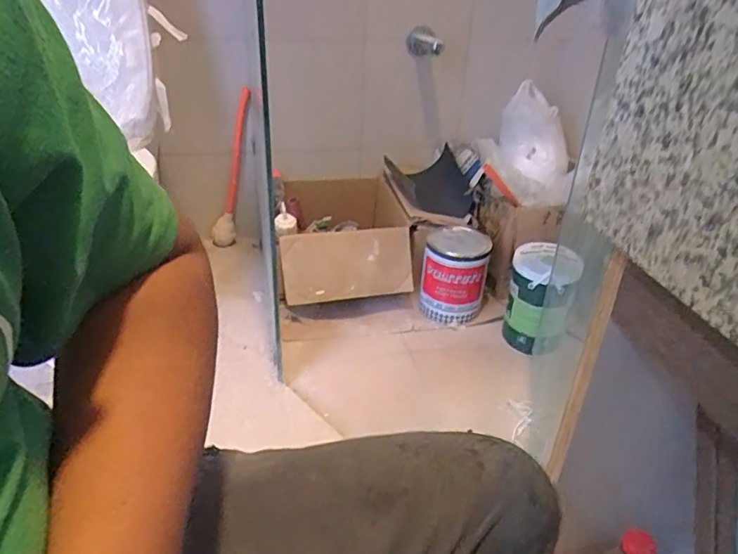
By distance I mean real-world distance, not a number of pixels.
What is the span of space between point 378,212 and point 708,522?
3.896 feet

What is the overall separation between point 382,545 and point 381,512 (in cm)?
2.2

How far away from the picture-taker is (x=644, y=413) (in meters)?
0.61

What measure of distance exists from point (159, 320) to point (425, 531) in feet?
0.74

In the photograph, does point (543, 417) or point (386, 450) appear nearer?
point (386, 450)

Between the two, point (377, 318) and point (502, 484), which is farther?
point (377, 318)

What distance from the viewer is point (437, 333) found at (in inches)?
54.06

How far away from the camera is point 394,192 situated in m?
1.53

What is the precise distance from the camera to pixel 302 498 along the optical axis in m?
0.38

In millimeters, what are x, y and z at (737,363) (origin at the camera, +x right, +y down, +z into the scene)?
(212, 50, 319)

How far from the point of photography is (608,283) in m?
0.43

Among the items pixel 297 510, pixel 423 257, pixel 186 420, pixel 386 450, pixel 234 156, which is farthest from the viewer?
pixel 234 156

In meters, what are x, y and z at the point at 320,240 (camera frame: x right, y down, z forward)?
(-0.120, -0.089, 1.367)

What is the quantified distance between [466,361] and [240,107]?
87.3 centimetres

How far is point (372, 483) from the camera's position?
0.39 metres

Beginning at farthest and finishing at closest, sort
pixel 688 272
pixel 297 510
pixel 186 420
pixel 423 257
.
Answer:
pixel 423 257, pixel 297 510, pixel 688 272, pixel 186 420

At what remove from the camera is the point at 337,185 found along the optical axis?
1629 mm

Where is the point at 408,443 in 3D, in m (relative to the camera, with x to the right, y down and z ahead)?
(0.031, 0.130, 0.433)

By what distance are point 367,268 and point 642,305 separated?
3.298 ft

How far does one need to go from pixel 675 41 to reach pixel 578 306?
91.3 centimetres

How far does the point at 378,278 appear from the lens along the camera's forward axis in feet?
4.53

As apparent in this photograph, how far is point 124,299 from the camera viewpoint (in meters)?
0.32

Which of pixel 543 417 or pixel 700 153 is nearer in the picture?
pixel 700 153
